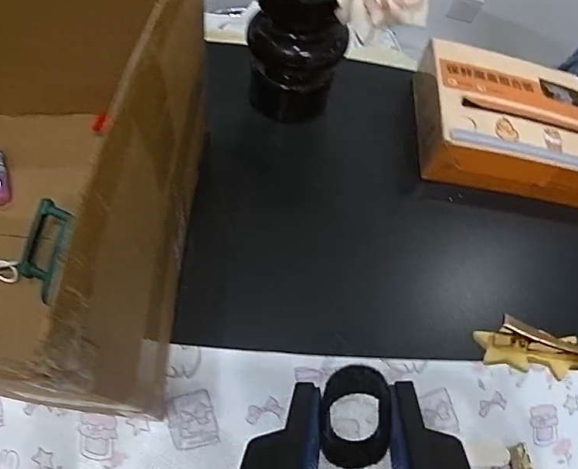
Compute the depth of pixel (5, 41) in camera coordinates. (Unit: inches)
It's roughly 12.7 inches from the lens.

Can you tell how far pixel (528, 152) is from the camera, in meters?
0.380 meters, roughly.

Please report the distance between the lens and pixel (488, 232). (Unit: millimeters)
Looks like 417 millimeters.

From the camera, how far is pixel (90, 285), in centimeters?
Close to 16.4 centimeters.

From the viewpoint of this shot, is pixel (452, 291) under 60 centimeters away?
yes

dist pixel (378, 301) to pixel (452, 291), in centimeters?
I get 6.8 centimeters.

